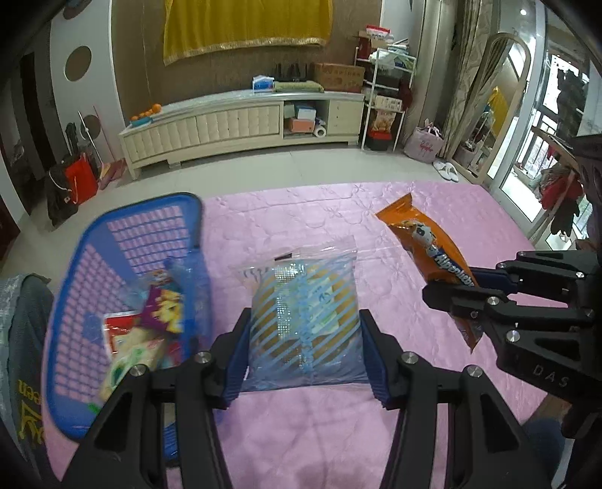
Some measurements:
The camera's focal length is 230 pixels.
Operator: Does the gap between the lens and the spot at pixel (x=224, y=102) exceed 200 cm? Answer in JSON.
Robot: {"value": false}
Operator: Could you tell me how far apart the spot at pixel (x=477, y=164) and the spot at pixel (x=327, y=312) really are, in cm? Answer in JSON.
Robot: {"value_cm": 221.7}
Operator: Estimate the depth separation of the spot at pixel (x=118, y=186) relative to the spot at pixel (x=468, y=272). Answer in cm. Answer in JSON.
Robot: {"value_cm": 106.6}
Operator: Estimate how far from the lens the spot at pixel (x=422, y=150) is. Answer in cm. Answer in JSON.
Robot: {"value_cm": 144.1}
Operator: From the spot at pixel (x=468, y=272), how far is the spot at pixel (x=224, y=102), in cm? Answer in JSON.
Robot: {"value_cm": 143.3}
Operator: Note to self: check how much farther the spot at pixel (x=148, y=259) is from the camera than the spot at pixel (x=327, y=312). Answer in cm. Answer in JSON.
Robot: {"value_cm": 17.1}
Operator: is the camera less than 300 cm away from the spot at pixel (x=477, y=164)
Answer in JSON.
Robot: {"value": true}
